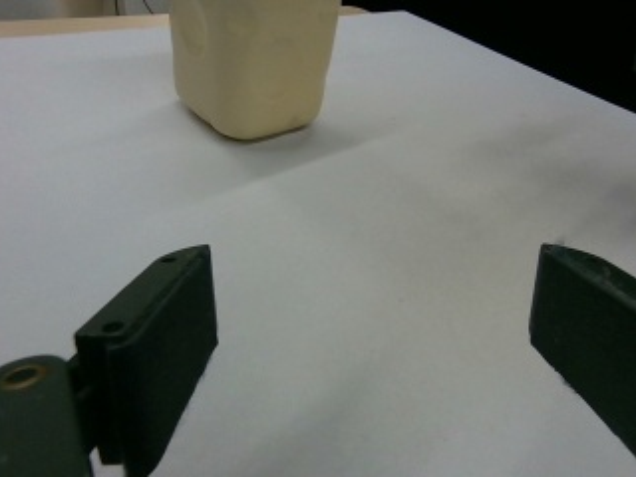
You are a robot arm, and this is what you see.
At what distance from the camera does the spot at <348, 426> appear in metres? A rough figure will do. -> approximately 0.16 m
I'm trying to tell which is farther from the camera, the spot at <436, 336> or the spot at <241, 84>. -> the spot at <241, 84>
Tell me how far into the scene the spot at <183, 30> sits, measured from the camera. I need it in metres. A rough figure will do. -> approximately 0.26 m
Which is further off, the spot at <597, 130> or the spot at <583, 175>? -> the spot at <597, 130>
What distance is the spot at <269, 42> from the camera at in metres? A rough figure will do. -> approximately 0.24 m
